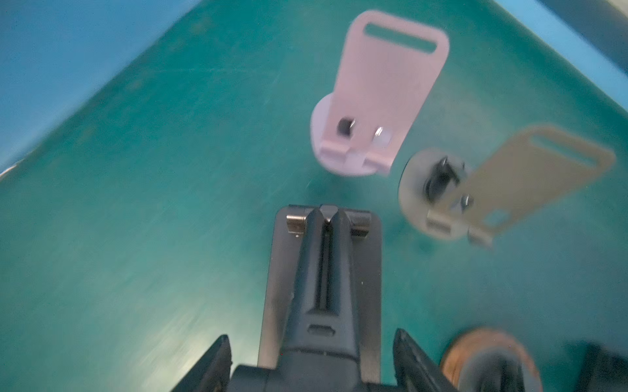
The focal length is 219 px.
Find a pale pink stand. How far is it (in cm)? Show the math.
Location: (380, 95)
Endpoints: (336, 79), (417, 114)
Size in the image = sqrt((417 - 336)^2 + (114 - 79)^2) = 88 px
True size: about 6.1 cm
Depth = focal length * true size / size in the image = 219 * 6.1 / 88 = 15.2 cm
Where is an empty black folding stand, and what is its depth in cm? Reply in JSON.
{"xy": [323, 271], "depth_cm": 9.8}
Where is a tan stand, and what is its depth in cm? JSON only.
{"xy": [515, 176], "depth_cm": 13.2}
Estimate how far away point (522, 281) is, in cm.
21.1
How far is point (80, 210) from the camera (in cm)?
18.4
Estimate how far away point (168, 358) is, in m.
0.174
